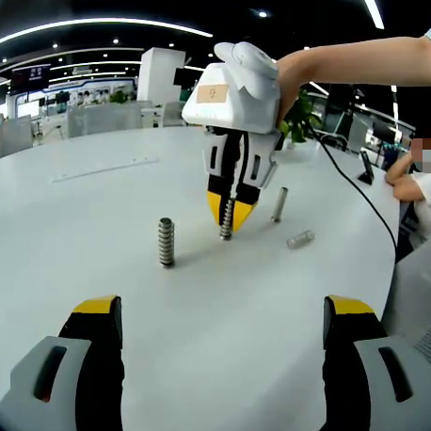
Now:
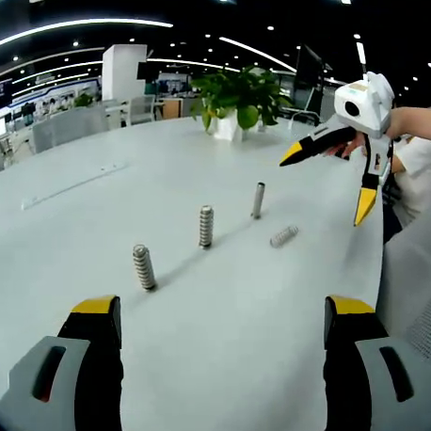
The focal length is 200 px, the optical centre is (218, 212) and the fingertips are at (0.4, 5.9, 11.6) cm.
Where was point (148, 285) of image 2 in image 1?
[166, 261]
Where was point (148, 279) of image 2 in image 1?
[168, 253]
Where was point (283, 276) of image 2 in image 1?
[297, 275]
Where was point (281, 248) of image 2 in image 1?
[297, 250]
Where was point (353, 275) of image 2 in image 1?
[363, 283]
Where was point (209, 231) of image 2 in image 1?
[230, 222]
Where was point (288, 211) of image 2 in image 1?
[307, 219]
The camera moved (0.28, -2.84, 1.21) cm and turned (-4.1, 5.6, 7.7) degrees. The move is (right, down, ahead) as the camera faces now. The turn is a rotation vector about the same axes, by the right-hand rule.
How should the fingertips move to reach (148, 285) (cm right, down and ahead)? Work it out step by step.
Match in image 1: (166, 261)
Lens distortion: too large to triangulate
Depth ≈ 18.4 cm
Right of the camera ≈ -7.1 cm
Down from the camera ≈ 7.4 cm
Offset = (right, down, depth) - fingertips = (-7.1, 7.4, 18.4) - (0.4, 5.9, 11.6) = (-7.5, 1.5, 6.8) cm
Would the fingertips close on that exact spot? no
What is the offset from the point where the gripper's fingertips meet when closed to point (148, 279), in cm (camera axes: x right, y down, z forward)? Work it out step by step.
Match in image 1: (168, 253)
Lens distortion: too large to triangulate
Depth ≈ 17.9 cm
Right of the camera ≈ -6.9 cm
Down from the camera ≈ 6.5 cm
Offset = (right, down, depth) - fingertips = (-6.9, 6.5, 17.9) - (0.4, 5.9, 11.6) = (-7.3, 0.6, 6.3) cm
Would the fingertips close on that exact spot? no
